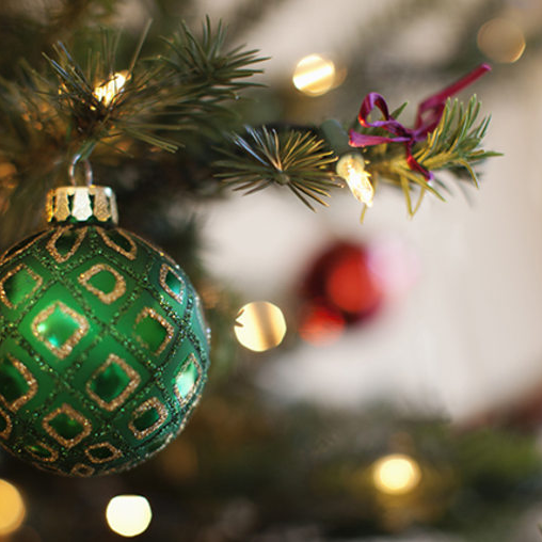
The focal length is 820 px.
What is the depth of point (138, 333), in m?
0.22
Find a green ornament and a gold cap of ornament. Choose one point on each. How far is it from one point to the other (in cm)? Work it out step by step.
Green ornament: pixel (84, 341), depth ≈ 21.6 cm
Gold cap of ornament: pixel (81, 201), depth ≈ 23.5 cm
Difference in the image plane ≈ 4.0 cm
Depth difference = 23.5 - 21.6 = 1.9 cm
Total distance = √(difference in the image plane² + depth difference²) = √(4.0² + 1.9²) = 4.4 cm
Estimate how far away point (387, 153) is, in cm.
24.3
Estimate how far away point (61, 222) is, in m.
0.24
